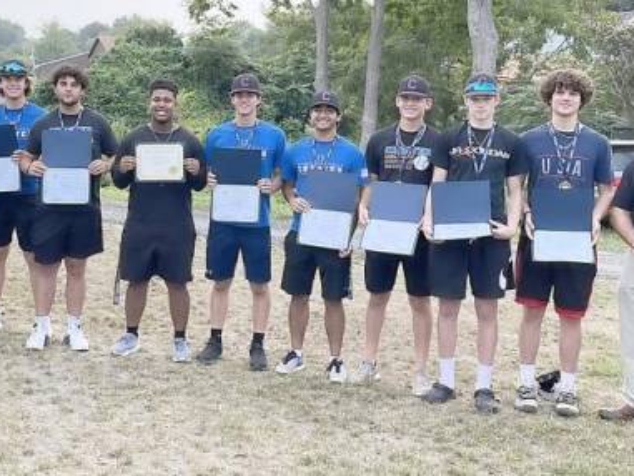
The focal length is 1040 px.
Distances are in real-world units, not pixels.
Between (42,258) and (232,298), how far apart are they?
2.80 meters

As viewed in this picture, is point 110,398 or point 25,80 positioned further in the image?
point 25,80

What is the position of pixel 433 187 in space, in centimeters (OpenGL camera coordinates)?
(63, 28, -574)

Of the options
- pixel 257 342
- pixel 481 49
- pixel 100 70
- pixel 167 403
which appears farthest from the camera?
pixel 100 70

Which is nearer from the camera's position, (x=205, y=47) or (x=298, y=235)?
(x=298, y=235)

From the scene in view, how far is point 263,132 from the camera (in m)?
6.44

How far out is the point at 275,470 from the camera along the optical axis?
4.71 m

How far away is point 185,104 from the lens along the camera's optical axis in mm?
28597

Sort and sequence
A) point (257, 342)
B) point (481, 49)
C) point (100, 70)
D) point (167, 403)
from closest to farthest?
point (167, 403) → point (257, 342) → point (481, 49) → point (100, 70)

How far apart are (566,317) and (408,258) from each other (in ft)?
3.04

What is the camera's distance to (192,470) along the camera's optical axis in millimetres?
4648

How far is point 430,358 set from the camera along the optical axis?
737 centimetres

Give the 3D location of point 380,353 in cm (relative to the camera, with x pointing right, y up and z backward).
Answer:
(44, -82, -741)

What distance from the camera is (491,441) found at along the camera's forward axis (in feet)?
17.5

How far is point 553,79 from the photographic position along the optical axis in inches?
228

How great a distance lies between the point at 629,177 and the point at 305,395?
7.09ft

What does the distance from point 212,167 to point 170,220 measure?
1.40ft

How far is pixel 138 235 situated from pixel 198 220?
29.8 ft

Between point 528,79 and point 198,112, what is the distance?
427 inches

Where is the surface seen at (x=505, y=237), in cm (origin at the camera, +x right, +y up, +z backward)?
(102, 0, -579)

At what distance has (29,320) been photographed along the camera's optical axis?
790 centimetres

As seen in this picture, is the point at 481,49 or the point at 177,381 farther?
the point at 481,49

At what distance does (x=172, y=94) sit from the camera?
642 centimetres
